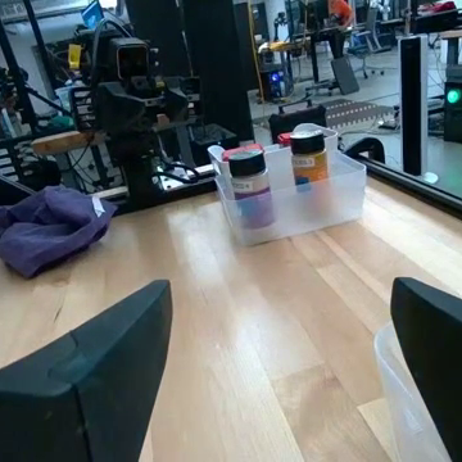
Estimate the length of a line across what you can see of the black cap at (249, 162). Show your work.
Real size ≈ 4.1 cm
Edge pixels: (230, 167), (263, 159)
Apparent size = sqrt((263 - 230)^2 + (167 - 159)^2) = 34 px
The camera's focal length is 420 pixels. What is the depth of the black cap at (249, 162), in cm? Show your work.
Distance from the camera = focal length * real size / apparent size = 420 * 4.1 / 34 = 50.6 cm
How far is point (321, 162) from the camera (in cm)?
56.4
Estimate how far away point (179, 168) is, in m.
0.85
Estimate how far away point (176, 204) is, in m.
0.74
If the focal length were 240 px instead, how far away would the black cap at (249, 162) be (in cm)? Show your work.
Distance from the camera = focal length * real size / apparent size = 240 * 4.1 / 34 = 28.9 cm
